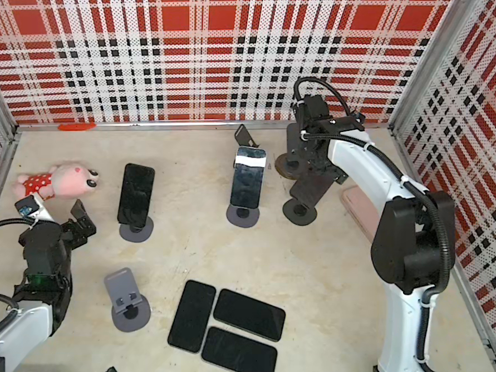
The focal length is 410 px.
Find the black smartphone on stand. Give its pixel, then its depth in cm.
(254, 358), 81.9 cm
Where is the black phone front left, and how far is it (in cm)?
(195, 303), 88.3 cm
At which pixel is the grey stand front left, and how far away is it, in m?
(130, 313), 0.873 m
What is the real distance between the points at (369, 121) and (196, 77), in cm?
55.6
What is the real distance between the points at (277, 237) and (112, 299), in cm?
43.0
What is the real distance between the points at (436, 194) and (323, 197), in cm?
40.6
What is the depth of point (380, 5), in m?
0.982
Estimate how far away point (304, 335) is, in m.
0.853
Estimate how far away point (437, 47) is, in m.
1.030
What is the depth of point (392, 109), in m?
1.230
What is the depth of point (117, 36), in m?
1.049
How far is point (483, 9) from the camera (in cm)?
91.7
